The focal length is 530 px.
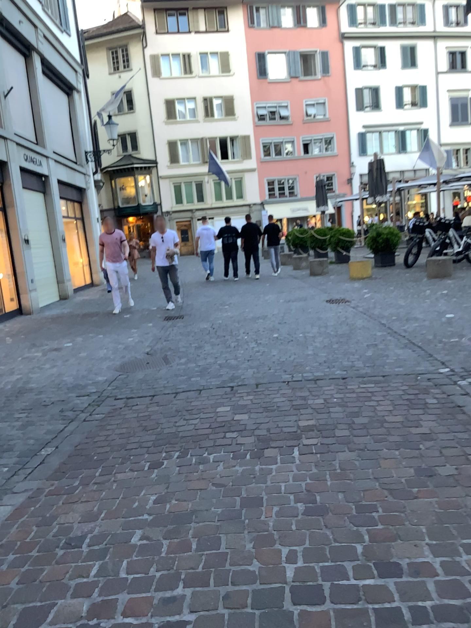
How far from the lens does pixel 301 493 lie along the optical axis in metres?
2.44

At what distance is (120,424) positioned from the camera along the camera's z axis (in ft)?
12.3

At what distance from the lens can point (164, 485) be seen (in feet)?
8.84

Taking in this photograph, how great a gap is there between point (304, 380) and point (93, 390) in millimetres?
1892

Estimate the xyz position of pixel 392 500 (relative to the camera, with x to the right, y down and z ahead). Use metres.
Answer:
(0.69, 0.85, 2.30)

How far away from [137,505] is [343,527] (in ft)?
3.25

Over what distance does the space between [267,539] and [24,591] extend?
0.95 meters

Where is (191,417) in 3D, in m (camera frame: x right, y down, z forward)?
(-0.30, 0.78, 3.71)

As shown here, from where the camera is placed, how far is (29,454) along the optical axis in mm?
3406

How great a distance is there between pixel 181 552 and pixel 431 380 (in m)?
2.55

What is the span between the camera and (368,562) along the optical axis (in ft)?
6.24

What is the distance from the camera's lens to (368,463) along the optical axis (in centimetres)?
268

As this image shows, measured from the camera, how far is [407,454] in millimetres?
2748

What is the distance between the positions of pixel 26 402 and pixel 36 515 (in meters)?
2.13

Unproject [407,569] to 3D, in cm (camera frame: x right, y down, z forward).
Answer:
(61, 92, 185)

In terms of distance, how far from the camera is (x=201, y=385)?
175 inches

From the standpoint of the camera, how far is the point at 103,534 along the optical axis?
2307 millimetres
